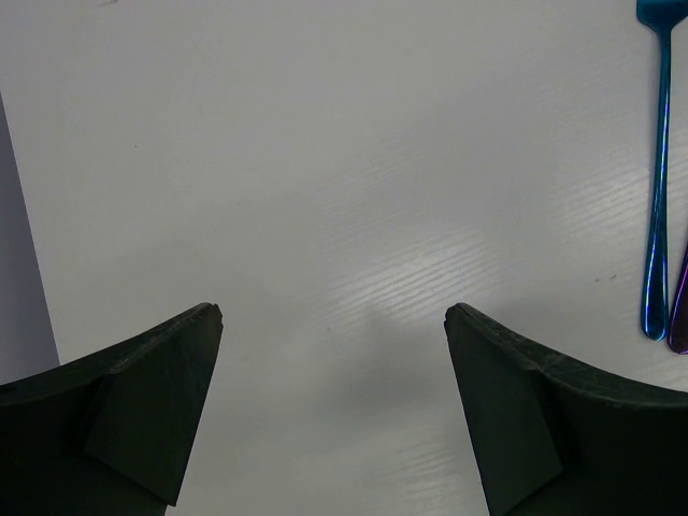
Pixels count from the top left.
What is the Euclidean distance between pixel <32, 404> and pixel <368, 157>? Give it in inches.

8.5

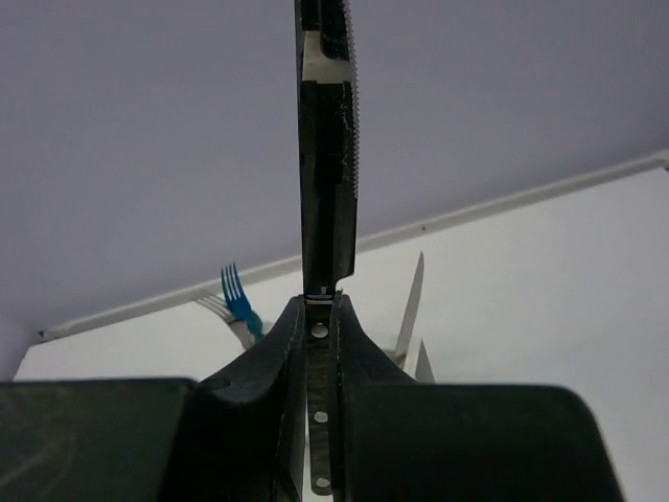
What is the Euclidean distance between pixel <107, 90> and pixel <444, 20>? Give it in inches.

15.6

